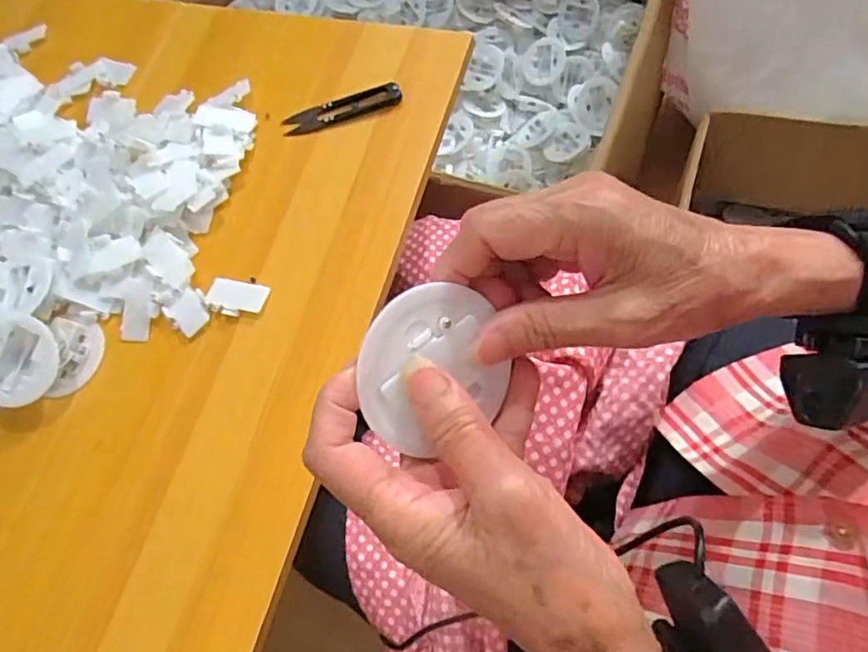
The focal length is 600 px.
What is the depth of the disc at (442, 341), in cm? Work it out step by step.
Endpoints: (430, 282), (430, 459)
Physical size ≈ 6.8 cm
Apparent size = 459 - 282 = 177 px
Depth = focal length · physical size / apparent size = 600 · 6.8 / 177 = 23.1 cm
